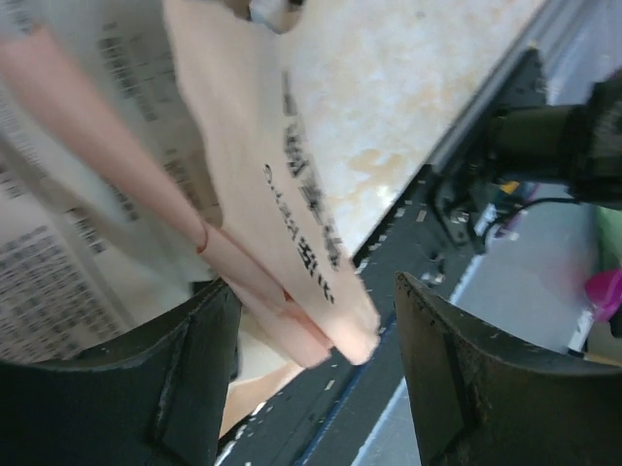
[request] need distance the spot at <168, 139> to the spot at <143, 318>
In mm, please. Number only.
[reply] 67
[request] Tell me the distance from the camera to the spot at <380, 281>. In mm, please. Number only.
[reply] 274
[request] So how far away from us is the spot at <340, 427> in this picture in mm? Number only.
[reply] 270
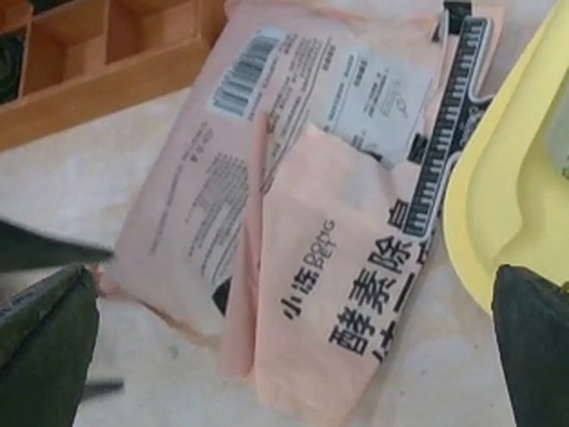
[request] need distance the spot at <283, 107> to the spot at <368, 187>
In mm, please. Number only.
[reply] 84
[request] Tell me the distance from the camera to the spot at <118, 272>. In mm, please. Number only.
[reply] 491
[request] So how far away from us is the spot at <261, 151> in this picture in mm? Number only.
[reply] 462
